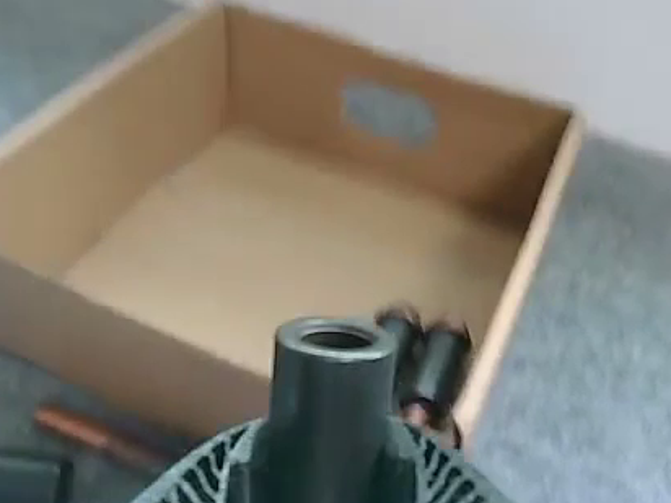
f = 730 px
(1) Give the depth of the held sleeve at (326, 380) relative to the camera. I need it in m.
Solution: 0.102 m.
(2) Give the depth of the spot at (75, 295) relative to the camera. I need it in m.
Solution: 0.236 m.
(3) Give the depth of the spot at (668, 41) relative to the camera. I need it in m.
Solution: 0.394 m.
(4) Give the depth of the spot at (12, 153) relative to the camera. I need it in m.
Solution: 0.272 m.
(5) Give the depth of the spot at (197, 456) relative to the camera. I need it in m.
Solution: 0.110 m.
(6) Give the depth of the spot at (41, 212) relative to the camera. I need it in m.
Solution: 0.291 m.
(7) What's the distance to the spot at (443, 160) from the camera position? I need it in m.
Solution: 0.375 m.
